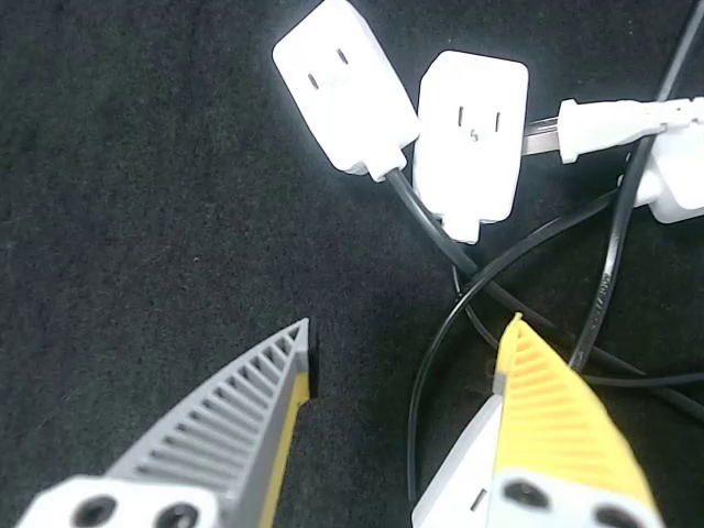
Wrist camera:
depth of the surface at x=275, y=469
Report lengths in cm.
9.5
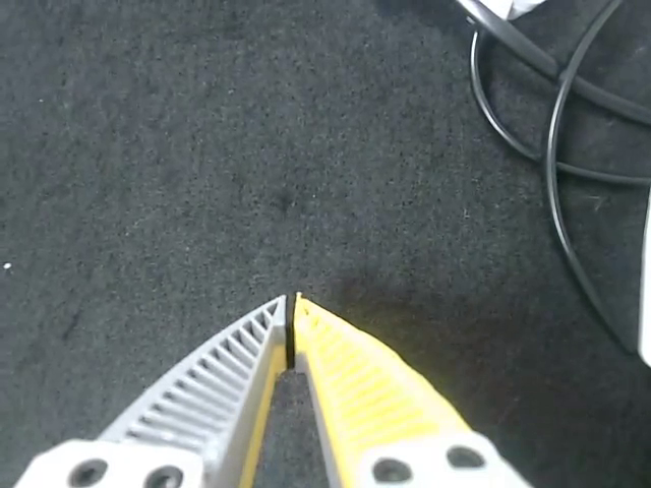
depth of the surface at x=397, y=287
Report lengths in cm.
13.8
